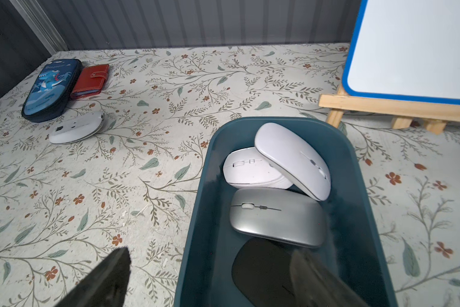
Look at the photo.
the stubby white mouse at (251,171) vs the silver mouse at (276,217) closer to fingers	silver mouse
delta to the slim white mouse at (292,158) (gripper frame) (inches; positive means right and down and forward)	3.6, 1.3, 5.7
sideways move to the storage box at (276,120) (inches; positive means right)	3.3
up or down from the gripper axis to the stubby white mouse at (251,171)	down
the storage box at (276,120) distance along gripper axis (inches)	7.6
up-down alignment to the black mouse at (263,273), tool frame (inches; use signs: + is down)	4.7
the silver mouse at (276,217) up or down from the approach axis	down
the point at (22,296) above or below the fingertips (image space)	below
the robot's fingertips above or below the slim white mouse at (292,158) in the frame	below
